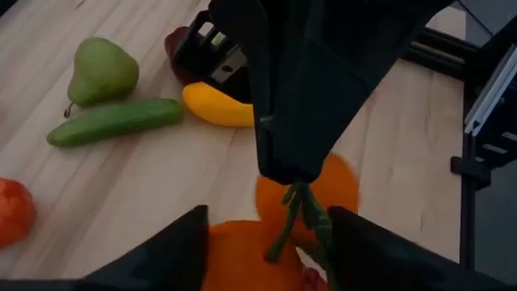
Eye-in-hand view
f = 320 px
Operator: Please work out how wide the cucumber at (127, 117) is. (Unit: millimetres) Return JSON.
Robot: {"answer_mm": 37}
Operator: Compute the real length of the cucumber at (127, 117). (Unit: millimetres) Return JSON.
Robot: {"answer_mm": 164}
